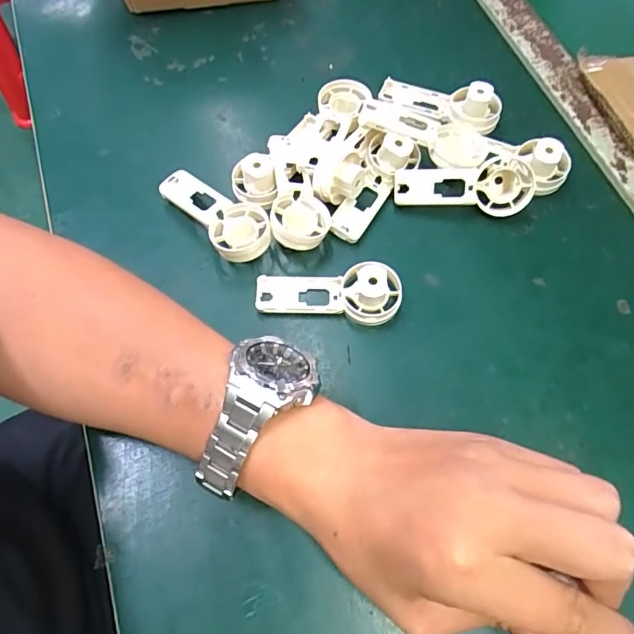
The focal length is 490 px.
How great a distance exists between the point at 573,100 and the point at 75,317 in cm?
40.6

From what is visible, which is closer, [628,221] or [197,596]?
[197,596]

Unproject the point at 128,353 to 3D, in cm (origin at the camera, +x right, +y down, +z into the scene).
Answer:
(-9.7, 1.9, 25.3)

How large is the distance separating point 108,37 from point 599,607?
52.2 cm

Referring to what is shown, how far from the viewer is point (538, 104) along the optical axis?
0.398 m

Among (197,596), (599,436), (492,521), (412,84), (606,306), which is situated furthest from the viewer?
(412,84)

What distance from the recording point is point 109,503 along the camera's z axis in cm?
28.0

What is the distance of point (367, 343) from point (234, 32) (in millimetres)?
301

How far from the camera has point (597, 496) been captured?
189 millimetres

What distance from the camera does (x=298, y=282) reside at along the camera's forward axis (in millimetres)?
328

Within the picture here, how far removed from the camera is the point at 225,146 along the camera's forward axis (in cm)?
38.6

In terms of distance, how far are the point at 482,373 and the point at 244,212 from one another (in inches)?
7.41

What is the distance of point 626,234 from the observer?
1.145 feet

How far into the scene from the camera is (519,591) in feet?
0.584

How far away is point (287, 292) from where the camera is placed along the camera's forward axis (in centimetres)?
32.9

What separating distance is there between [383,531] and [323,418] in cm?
6.2

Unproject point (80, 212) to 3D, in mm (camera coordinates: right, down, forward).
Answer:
(-171, -76, 357)

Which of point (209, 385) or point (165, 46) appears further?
point (165, 46)

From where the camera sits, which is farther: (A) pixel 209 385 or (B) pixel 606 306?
(B) pixel 606 306

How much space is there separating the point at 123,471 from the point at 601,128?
426 millimetres

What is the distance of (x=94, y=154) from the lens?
0.373 m

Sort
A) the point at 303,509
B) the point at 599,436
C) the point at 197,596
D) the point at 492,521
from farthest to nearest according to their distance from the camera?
1. the point at 599,436
2. the point at 197,596
3. the point at 303,509
4. the point at 492,521

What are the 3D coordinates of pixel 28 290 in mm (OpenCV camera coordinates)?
(-148, -13, 253)
